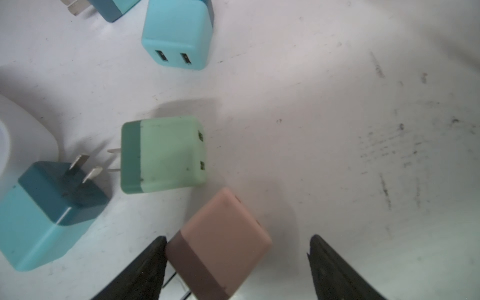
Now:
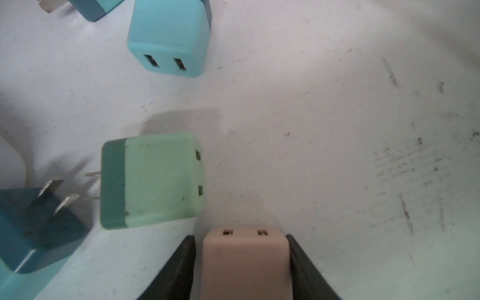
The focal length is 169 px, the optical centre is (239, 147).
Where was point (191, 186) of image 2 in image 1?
[194, 160]
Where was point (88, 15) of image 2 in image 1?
[107, 17]
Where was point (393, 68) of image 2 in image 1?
[379, 60]
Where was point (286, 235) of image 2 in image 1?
[277, 207]
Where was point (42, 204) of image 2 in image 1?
[73, 175]
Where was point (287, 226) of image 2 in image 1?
[277, 199]
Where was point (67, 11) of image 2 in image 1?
[90, 13]
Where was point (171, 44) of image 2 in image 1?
[178, 41]
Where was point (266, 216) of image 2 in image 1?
[259, 190]
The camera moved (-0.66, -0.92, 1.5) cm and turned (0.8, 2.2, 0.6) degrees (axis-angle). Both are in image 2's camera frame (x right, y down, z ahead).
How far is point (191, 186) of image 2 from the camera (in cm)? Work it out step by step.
Same point in image 1: (194, 160)
Lens distortion: small
Without the rotation = (194, 160) rotated by (-0.8, -2.2, -0.6) degrees = (187, 163)
Parallax in y = 163 − 186 = -23 px
Pixels from centre = 163 − 147 = 16 px
Depth = (focal length × move down − pixels from centre × move ahead) / parallax = (169 × (-0.92) − 16 × 1.5) / (-23) = (-155.48 − 24) / (-23) = -179.48 / (-23) = 7.8 cm
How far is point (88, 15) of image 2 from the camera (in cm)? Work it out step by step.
Same point in image 1: (107, 17)
Lens distortion: small, but non-square pixels can throw off triangulation
Estimated depth ≈ 11.8 cm
